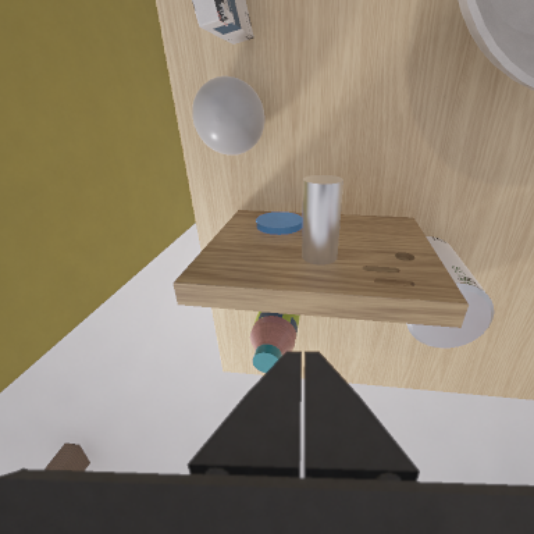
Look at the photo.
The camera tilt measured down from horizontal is 59 deg.
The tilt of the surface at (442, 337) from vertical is 90 deg.
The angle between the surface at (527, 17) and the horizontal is 0 deg.
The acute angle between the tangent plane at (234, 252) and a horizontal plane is 90 deg.
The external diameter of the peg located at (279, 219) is 4.9 cm.
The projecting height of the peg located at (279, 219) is 0.7 cm.
